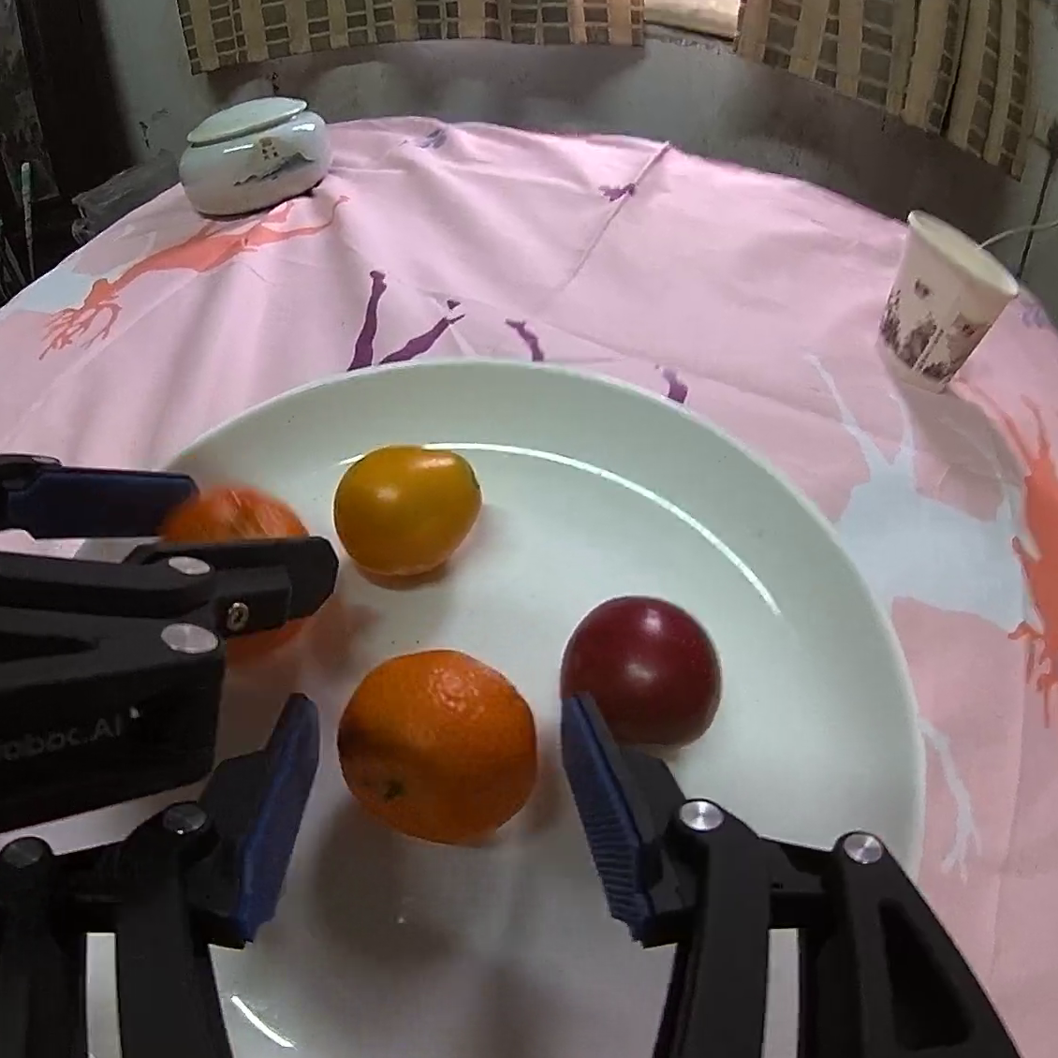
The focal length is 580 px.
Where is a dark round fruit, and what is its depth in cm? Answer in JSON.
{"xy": [651, 669], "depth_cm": 12.3}
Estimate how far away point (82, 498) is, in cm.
12.8
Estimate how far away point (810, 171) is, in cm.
63.6
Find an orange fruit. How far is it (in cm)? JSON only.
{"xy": [438, 754], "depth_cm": 10.8}
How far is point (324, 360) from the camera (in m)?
0.259
